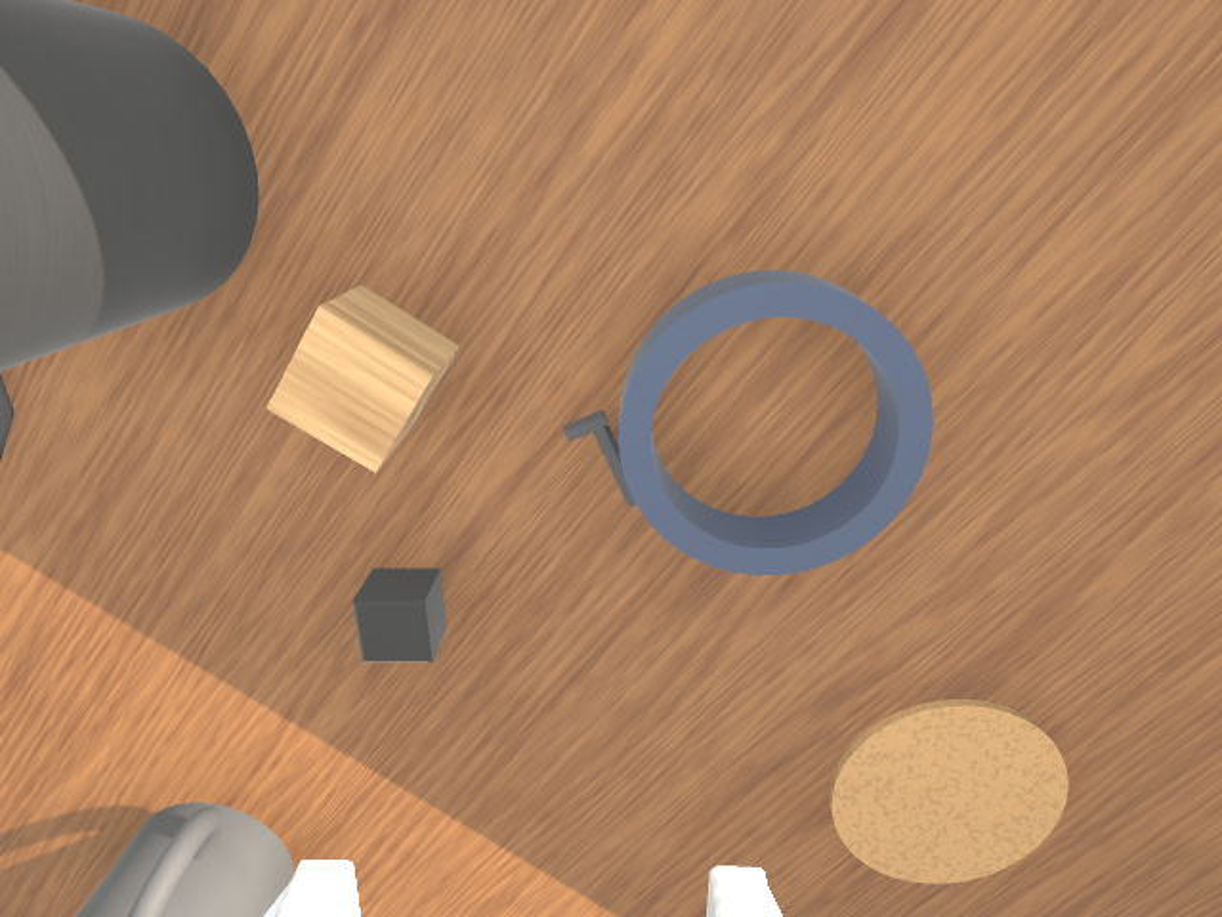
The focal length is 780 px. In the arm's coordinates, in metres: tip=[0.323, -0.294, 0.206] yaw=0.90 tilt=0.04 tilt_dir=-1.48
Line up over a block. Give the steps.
Block: pixel (361, 375)
Spot straight below the gripper: (598, 443)
Error right in the picture ≈ -0.067 m
Error up in the picture ≈ 0.031 m
Picture right, in the arm's axes = (cos(yaw), sin(yaw)) = (cos(0.90), sin(0.90)) = (0.622, 0.783)
Picture up, in the arm's axes = (-sin(yaw), cos(yaw)) = (-0.783, 0.622)
Move = error right × picture right + error up × picture up = -0.067 × (0.622, 0.783) + 0.031 × (-0.783, 0.622) = (-0.066, -0.033) m
Target = tip + move = (0.323, -0.294) + (-0.066, -0.033) = (0.257, -0.327) m
Length of the move = √((-0.066)² + (-0.033)²) = 0.074 m
Lined up already (within 0.02 m)? 0.074 ≥ 0.02, so no
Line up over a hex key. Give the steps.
Hex key: pixel (606, 446)
Spot straight below the gripper: (598, 443)
Error right in the picture ≈ 0.003 m
Error up in the picture ≈ 0.000 m
Picture right, in the arm's axes = (cos(yaw), sin(yaw)) = (cos(0.90), sin(0.90)) = (0.622, 0.783)
Picture up, in the arm's axes = (-sin(yaw), cos(yaw)) = (-0.783, 0.622)
Move = error right × picture right + error up × picture up = 0.003 × (0.622, 0.783) + 0.000 × (-0.783, 0.622) = (0.002, 0.002) m
Target = tip + move = (0.323, -0.294) + (0.002, 0.002) = (0.325, -0.292) m
Length of the move = √(0.002² + 0.002²) = 0.003 m
Lined up already (within 0.02 m)? 0.003 < 0.02, so yes
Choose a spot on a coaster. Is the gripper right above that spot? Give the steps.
Coaster: pixel (948, 791)
Spot straight below the gripper: (598, 443)
Error right in the picture ≈ 0.141 m
Error up in the picture ≈ -0.146 m
Picture right, in the arm's axes = (cos(yaw), sin(yaw)) = (cos(0.90), sin(0.90)) = (0.622, 0.783)
Picture up, in the arm's axes = (-sin(yaw), cos(yaw)) = (-0.783, 0.622)
Move = error right × picture right + error up × picture up = 0.141 × (0.622, 0.783) + (-0.146) × (-0.783, 0.622) = (0.202, 0.020) m
Target = tip + move = (0.323, -0.294) + (0.202, 0.020) = (0.525, -0.274) m
Length of the move = √(0.202² + 0.020²) = 0.203 m
Lined up (within 0.02 m)? 0.203 ≥ 0.02, so no
